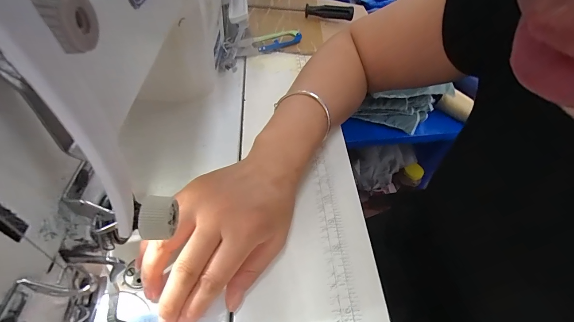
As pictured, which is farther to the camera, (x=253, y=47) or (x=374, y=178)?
(x=374, y=178)

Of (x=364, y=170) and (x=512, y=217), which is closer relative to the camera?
(x=512, y=217)

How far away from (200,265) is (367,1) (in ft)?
2.928

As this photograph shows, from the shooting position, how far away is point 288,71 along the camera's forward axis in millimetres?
414

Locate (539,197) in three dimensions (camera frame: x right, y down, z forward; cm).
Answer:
(31.3, 4.5, 35.3)

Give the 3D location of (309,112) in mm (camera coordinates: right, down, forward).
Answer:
(23, -48, 285)

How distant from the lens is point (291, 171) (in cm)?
24.8

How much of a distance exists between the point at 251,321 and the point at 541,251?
0.350m

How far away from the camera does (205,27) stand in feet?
1.082

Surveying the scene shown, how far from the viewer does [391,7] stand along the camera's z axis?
0.318 meters

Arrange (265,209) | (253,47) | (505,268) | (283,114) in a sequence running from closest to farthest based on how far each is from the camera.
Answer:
(265,209) < (283,114) < (505,268) < (253,47)

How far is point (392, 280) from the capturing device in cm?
39.4

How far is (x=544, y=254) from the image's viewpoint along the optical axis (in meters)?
0.334

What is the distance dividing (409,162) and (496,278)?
711 mm

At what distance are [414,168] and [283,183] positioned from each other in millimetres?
911

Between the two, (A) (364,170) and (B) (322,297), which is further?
(A) (364,170)

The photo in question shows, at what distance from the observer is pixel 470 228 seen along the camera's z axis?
0.382m

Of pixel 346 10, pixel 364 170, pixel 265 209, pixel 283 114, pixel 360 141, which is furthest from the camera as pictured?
pixel 364 170

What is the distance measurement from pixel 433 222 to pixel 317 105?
0.838 feet

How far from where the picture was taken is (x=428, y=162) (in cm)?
96.8

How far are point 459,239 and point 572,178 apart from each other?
0.144 metres

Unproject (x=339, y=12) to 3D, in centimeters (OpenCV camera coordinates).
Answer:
(9.2, -26.3, 50.2)

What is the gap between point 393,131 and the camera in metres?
0.671
